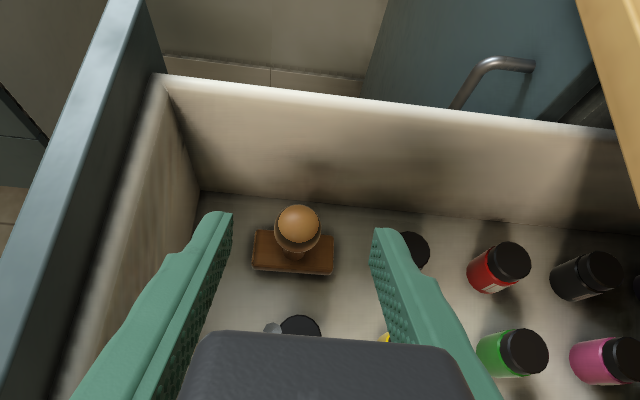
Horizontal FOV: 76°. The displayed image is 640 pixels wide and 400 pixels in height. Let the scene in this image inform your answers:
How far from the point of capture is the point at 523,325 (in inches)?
12.74

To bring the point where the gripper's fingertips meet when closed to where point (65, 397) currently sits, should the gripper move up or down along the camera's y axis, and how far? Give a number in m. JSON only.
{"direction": "down", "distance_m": 0.061}

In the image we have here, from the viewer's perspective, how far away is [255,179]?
31.8 cm

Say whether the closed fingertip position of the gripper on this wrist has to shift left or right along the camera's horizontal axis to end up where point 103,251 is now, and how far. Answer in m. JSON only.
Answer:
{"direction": "left", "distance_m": 0.091}

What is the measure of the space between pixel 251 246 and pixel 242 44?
35.01 inches

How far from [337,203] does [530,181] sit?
14.9cm

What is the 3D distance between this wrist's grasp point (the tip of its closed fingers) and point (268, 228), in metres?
0.170

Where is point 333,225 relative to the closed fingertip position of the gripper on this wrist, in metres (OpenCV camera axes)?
(0.018, 0.006, 0.174)

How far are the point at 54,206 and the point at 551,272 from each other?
355 millimetres

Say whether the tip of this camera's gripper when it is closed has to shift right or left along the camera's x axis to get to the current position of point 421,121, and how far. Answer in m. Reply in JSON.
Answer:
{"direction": "right", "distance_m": 0.067}

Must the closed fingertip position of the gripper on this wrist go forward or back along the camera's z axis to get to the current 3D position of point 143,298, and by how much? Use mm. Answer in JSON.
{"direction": "back", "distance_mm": 65}

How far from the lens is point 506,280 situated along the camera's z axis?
297 millimetres

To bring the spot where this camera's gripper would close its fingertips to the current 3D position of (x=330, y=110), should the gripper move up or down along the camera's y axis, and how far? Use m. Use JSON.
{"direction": "up", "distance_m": 0.068}

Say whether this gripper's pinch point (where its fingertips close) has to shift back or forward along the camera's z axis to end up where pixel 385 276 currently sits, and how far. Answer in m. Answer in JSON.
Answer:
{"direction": "back", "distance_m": 0.028}

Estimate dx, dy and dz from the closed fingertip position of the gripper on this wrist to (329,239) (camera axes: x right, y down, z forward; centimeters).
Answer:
(1.5, 1.5, 15.0)

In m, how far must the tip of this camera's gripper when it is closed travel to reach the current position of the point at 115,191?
0.099

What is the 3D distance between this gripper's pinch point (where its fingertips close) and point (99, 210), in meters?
0.098

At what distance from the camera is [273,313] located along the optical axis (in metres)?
0.306

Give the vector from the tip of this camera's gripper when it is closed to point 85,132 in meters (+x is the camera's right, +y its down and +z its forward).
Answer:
(-0.094, -0.045, 0.007)

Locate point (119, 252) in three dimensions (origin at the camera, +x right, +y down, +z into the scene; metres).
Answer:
(-0.092, 0.024, 0.187)
